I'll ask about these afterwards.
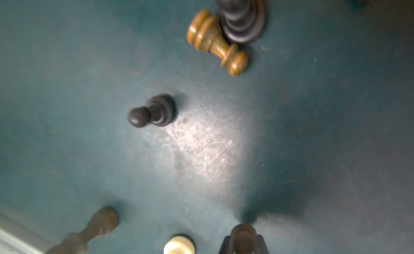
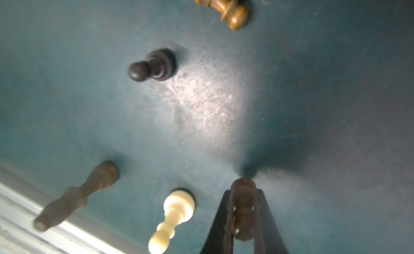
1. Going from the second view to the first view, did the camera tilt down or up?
up
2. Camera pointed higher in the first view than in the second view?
yes
